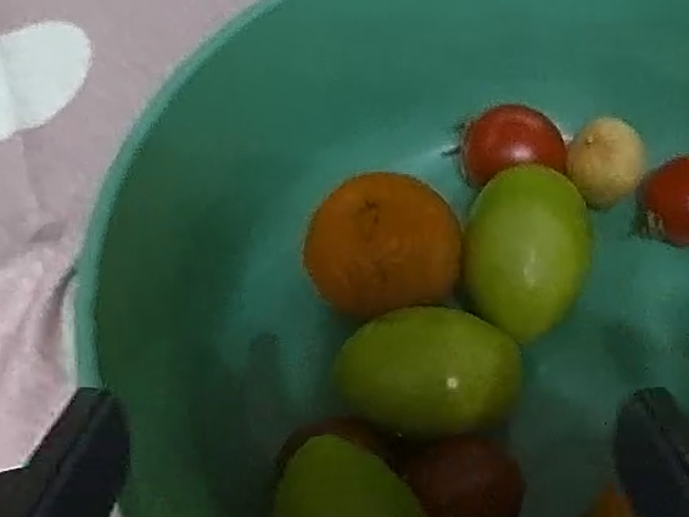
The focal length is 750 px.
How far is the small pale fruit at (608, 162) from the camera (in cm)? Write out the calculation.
True size: about 2.6 cm
Endpoints: (584, 127), (631, 195)
Size in pixels = sqrt((631 - 584)^2 + (195 - 127)^2) = 83 px
Depth = focal length * true size / size in pixels = 750 * 2.6 / 83 = 23.5 cm
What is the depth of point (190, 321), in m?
0.19
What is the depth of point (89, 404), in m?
0.10
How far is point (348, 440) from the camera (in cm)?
15.9
